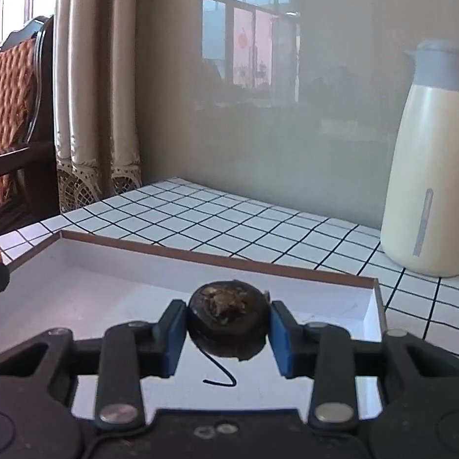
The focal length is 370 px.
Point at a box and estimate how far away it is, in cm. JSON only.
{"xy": [88, 283], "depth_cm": 35.9}
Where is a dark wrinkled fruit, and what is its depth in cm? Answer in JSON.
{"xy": [229, 312], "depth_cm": 13.1}
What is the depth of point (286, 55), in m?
0.540
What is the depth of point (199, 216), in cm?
55.2
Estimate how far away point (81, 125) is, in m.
0.679
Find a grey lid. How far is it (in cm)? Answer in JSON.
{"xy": [445, 64], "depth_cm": 31.8}
